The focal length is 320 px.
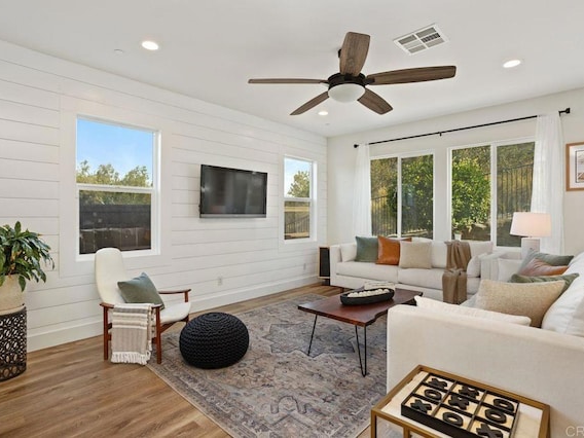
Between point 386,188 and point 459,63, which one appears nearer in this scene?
point 459,63

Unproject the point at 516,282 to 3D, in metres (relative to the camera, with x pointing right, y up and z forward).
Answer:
(1.51, -0.43, 2.19)

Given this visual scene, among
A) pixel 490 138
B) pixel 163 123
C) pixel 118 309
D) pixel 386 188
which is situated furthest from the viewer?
pixel 386 188

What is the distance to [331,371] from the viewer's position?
2.67 meters

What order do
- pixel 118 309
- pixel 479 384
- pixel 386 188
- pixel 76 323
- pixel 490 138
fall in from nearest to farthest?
pixel 479 384 < pixel 118 309 < pixel 76 323 < pixel 490 138 < pixel 386 188

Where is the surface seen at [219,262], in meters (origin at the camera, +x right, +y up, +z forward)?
(-1.04, -0.63, 4.60)

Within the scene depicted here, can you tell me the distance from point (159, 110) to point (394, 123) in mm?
3758

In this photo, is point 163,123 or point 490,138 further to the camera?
point 490,138

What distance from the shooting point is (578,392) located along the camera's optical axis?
1297 mm

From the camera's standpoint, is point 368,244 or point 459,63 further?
point 368,244

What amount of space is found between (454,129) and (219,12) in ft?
13.0

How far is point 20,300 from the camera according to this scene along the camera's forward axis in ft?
8.60

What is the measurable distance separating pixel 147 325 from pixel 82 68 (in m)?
2.71

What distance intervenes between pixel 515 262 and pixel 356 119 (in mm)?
3076

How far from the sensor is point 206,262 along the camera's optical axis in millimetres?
4438

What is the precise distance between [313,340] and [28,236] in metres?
2.73

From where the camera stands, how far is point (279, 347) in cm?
315

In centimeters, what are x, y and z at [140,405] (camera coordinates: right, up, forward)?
(-104, -128, 218)

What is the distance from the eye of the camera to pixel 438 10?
2465mm

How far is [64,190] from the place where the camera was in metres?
3.20

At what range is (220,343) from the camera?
2.69m

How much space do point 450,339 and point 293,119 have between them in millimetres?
4335

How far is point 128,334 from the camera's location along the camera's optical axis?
9.16 ft
